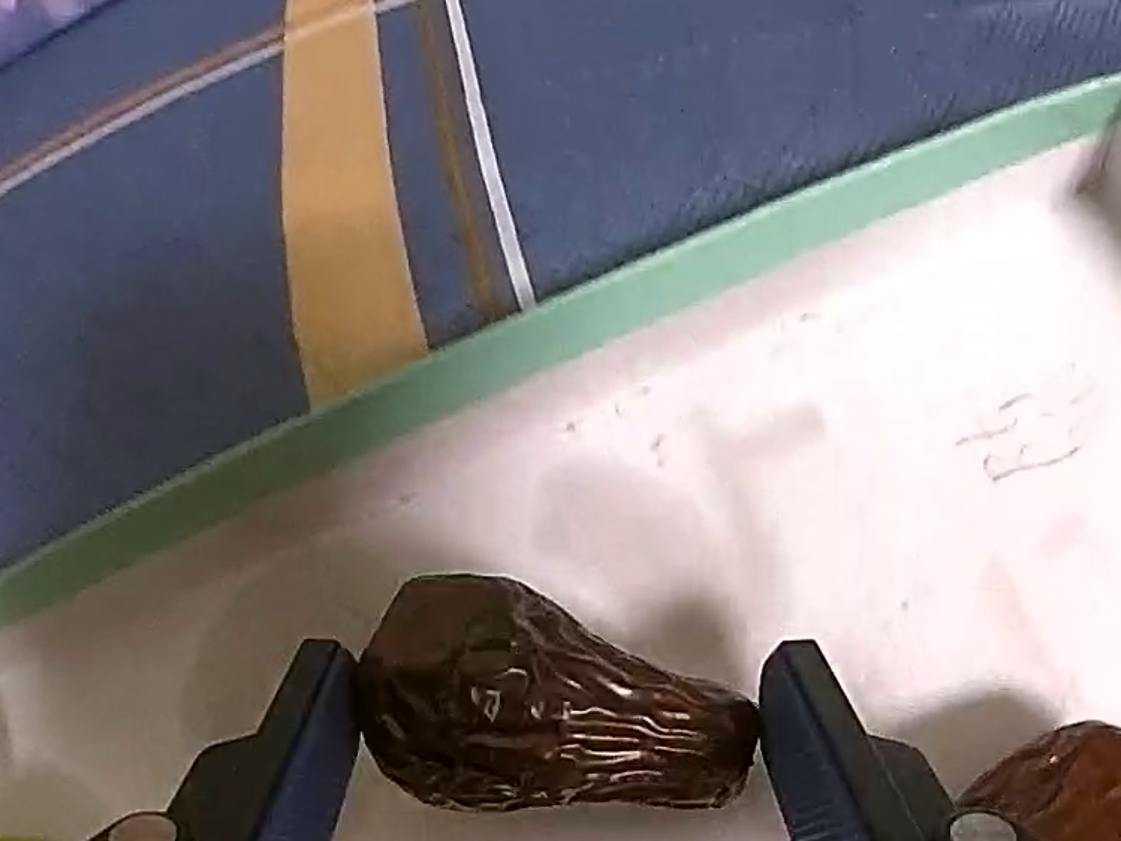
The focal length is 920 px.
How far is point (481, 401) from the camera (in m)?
0.145
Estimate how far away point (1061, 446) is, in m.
0.131
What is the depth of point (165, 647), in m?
0.159
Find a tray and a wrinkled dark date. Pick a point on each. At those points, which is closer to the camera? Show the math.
Tray: at (1008, 413), depth ≈ 13.6 cm
Wrinkled dark date: at (484, 696), depth ≈ 10.9 cm
Depths: 10.9 < 13.6
Closer: wrinkled dark date
